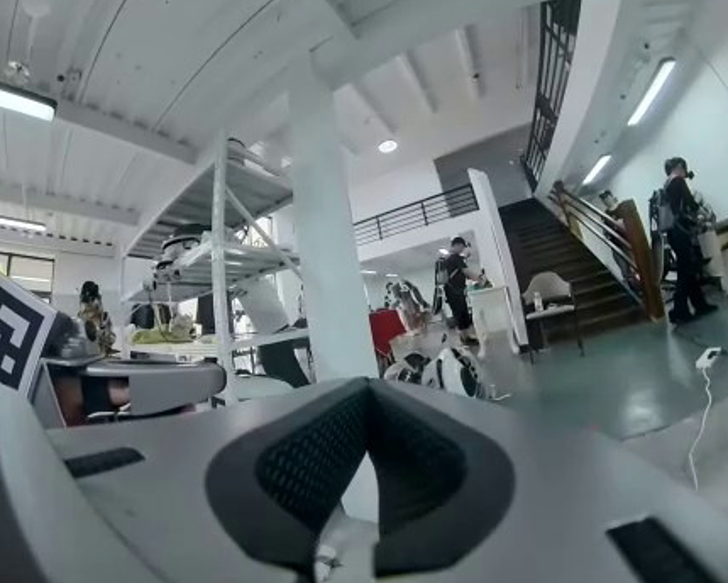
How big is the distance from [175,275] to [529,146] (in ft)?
19.147

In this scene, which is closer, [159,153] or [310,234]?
[310,234]

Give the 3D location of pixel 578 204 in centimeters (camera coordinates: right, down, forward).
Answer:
(322.8, -119.4, 297.4)

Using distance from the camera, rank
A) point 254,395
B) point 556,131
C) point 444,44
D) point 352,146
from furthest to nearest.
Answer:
point 352,146, point 444,44, point 556,131, point 254,395

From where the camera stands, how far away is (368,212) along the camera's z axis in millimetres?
6822

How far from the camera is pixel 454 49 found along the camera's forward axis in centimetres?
331.2

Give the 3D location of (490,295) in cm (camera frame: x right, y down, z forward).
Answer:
(130.7, 7.2, 250.2)

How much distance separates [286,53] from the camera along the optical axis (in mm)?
1201

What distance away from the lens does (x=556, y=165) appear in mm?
3008

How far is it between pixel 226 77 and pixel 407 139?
549.9 centimetres

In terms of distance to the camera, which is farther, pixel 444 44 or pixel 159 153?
pixel 444 44

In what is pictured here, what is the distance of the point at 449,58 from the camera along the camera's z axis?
351.6 centimetres

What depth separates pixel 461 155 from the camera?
17.912 ft

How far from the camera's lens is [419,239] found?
20.278ft

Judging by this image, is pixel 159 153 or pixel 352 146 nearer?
pixel 159 153

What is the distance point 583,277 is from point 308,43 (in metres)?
3.689

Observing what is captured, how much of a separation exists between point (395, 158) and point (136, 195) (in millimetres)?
5677

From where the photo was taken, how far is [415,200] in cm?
615.7

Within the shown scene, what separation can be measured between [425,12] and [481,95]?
17.377ft

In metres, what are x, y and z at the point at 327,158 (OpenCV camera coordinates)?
(-0.205, -0.718, 1.260)

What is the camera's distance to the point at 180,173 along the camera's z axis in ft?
6.946

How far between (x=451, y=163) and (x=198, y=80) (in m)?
5.806

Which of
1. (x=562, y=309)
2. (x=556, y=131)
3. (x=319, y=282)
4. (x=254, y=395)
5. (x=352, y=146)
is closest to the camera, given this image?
(x=254, y=395)
